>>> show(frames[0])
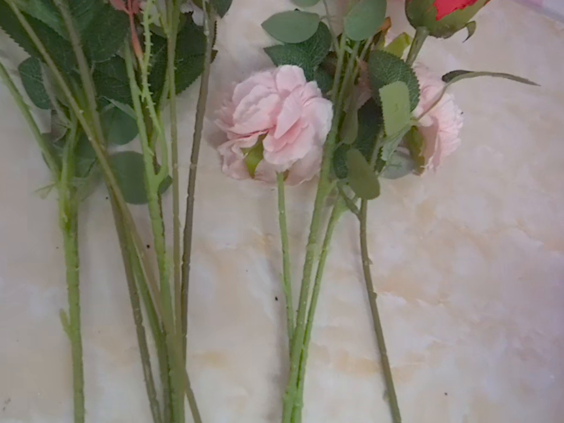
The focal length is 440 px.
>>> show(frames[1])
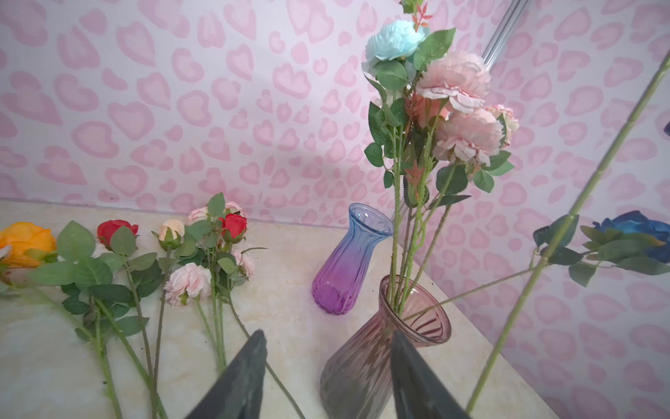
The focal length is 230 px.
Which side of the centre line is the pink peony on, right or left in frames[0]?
right

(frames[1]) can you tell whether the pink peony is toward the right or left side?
right

